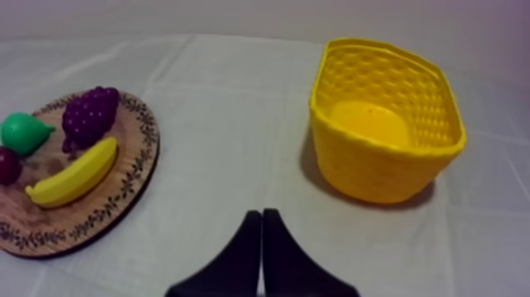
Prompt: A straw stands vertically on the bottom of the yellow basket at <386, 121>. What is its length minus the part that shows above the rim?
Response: 10.2 centimeters

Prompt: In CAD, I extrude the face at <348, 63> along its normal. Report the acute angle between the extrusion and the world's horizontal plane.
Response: 9°

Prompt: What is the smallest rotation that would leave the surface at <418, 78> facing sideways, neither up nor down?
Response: 15°

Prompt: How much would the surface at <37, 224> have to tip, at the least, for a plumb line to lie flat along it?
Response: 87°

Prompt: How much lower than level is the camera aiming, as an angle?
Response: 47°

